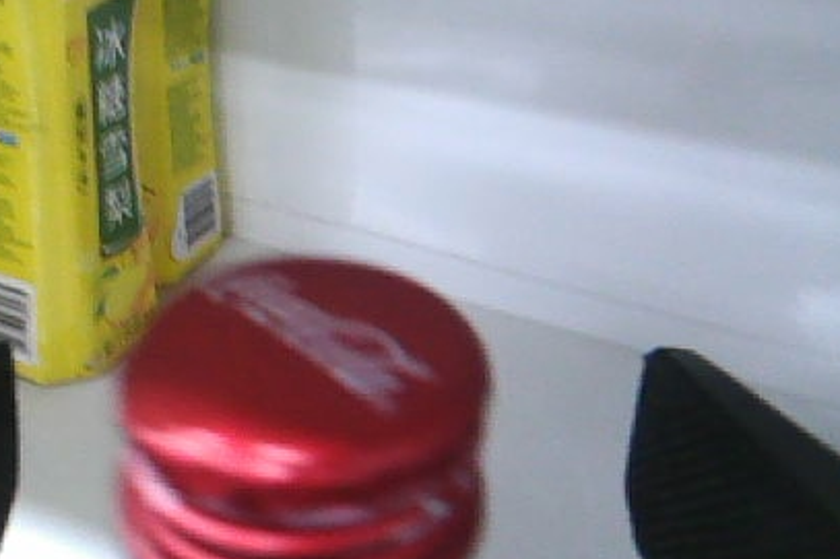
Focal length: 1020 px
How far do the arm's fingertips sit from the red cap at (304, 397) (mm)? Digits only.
36
